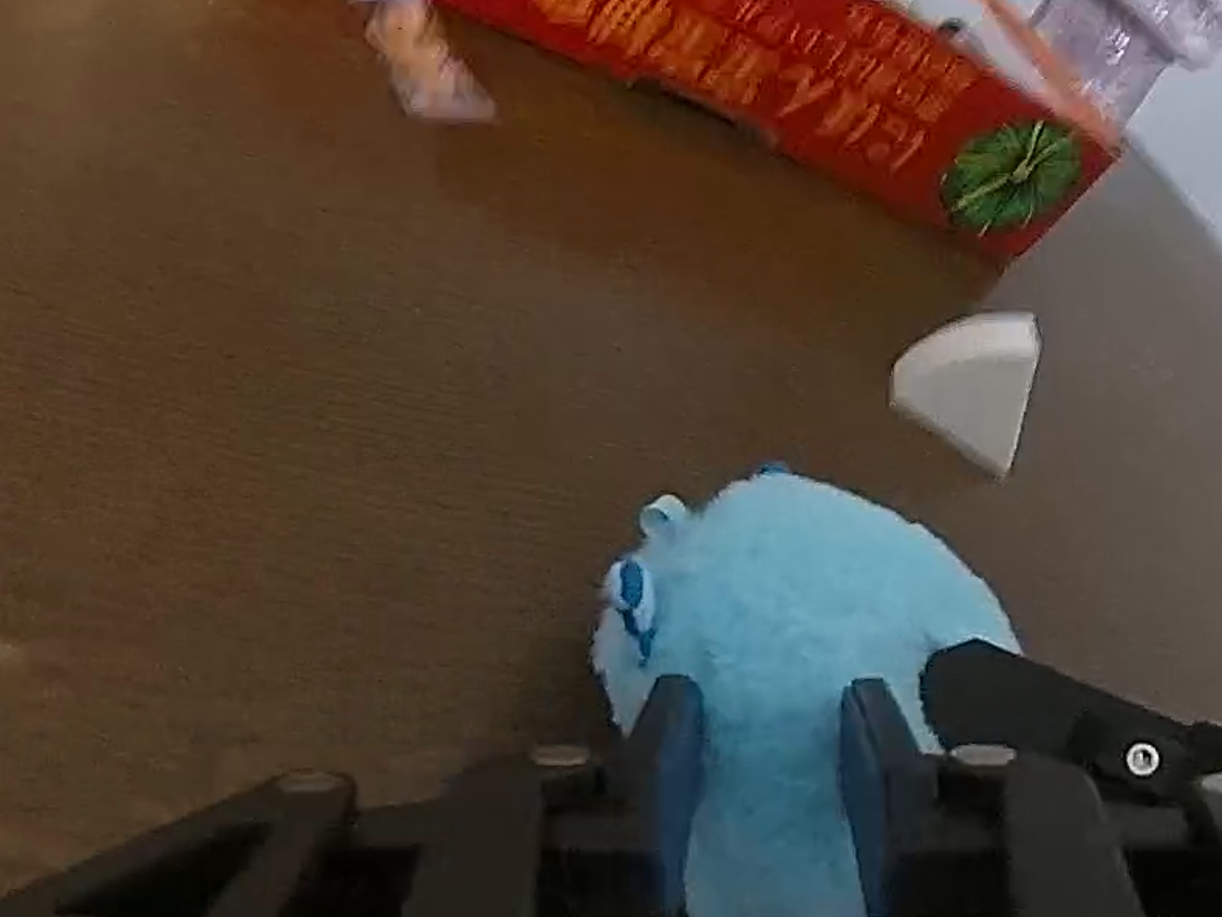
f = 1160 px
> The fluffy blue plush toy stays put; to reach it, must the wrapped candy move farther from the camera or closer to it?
Closer
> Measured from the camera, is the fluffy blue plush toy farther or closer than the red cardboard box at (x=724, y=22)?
Closer
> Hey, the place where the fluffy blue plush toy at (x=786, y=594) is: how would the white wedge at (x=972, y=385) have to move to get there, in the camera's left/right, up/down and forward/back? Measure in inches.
Left: 2.1 in; down: 1.4 in; back: 6.3 in
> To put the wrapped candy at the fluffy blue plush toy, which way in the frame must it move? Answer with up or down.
Down
